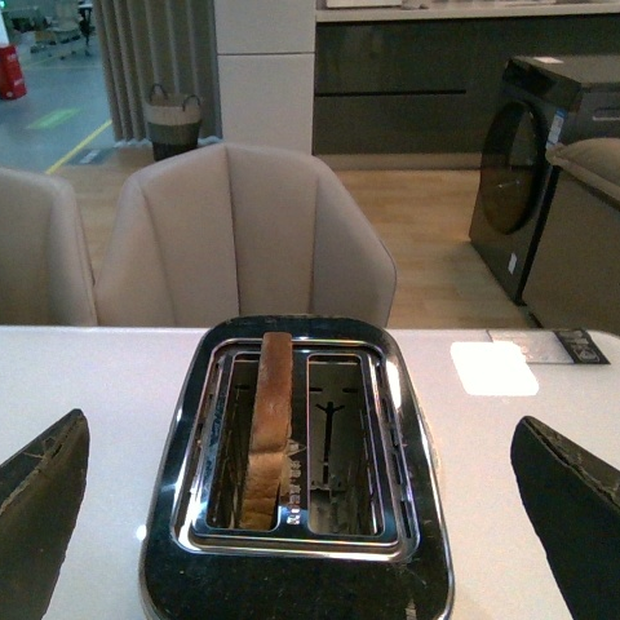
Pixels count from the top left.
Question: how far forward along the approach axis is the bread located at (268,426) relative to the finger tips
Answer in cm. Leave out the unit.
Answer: 13.1

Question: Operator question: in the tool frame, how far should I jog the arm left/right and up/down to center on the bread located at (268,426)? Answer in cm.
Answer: left: 0.2, down: 11.8

